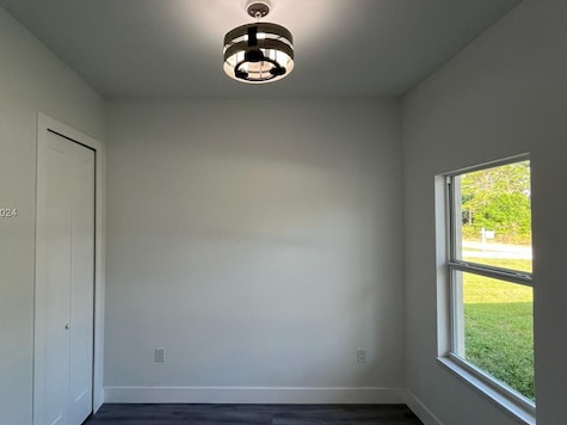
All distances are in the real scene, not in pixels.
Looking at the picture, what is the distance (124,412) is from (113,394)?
0.71 ft

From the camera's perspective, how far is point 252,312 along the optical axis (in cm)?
296

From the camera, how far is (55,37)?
185 centimetres

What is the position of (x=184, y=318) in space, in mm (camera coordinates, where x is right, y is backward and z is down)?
(-896, -2887, 945)

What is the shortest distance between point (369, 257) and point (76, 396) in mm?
2643

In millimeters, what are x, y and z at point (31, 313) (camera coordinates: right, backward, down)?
(-1471, -1782, 590)

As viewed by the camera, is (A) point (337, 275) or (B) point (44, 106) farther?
(A) point (337, 275)

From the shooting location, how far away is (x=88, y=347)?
8.44ft

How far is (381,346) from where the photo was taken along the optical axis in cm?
307

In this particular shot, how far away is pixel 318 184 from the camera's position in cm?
307

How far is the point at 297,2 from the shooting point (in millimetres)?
1667

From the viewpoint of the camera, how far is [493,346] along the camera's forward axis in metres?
2.22

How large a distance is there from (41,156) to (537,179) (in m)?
2.69

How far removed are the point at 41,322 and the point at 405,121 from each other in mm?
3187

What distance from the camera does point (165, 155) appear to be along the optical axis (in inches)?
115

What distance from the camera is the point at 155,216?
289 centimetres

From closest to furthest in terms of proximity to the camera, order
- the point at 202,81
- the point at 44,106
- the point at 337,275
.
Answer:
the point at 44,106 < the point at 202,81 < the point at 337,275

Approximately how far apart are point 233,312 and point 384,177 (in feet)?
5.98

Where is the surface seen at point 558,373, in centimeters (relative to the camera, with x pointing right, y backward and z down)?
(121, -164, 72)

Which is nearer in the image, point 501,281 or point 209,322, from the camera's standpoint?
point 501,281

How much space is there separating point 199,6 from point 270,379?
112 inches

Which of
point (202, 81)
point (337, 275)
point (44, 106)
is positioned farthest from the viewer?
point (337, 275)
